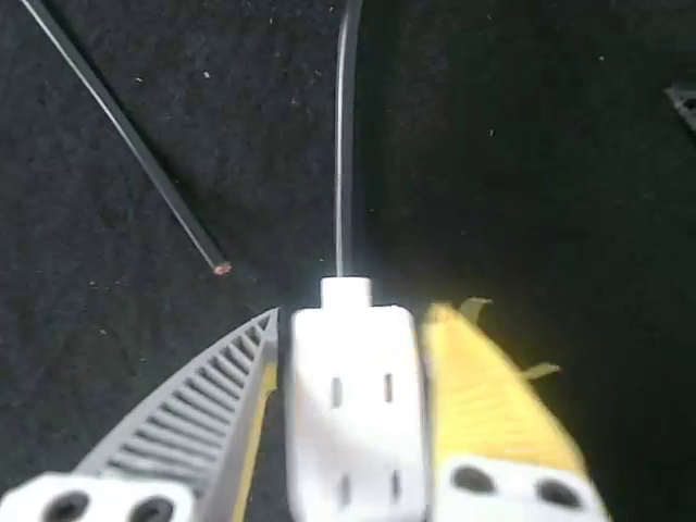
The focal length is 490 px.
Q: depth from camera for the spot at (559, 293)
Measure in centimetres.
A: 14.2 cm
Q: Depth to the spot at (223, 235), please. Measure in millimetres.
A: 144 mm
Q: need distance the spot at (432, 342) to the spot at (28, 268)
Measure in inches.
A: 4.6 in
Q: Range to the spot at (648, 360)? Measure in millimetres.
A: 140 mm
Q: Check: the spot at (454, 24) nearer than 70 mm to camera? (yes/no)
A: No
